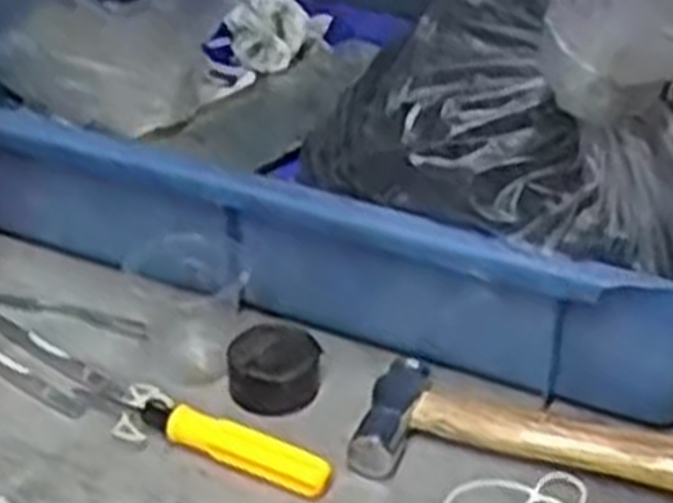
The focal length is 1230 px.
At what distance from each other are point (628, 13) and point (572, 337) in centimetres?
13.1

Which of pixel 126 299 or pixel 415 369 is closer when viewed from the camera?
pixel 415 369

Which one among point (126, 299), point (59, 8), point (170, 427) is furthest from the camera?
point (59, 8)

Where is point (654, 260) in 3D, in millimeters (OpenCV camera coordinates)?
(123, 3, 472)

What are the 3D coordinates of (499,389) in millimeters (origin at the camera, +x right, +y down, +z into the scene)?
(71, 60, 531)

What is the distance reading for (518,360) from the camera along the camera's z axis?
20.08 inches

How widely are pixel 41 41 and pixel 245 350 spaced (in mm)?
228

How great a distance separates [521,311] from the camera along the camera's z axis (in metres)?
0.49

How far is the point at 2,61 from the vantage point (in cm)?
65.4

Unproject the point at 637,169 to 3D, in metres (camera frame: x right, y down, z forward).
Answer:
(0.116, -0.032, 0.473)

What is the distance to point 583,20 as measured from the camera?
1.442ft

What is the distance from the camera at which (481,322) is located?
0.51 m

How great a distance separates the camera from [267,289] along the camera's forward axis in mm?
558

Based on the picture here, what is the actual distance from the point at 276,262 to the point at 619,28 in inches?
7.20

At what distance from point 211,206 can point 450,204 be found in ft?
0.35

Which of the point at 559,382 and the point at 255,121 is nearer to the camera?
the point at 559,382

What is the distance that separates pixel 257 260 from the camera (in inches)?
21.53

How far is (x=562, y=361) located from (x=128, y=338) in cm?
19.3

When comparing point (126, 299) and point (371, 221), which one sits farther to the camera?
point (126, 299)

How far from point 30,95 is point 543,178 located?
12.15 inches

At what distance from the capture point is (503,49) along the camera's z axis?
500mm

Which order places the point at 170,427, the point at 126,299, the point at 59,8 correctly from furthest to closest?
the point at 59,8 > the point at 126,299 > the point at 170,427

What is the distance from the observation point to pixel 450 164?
18.96 inches
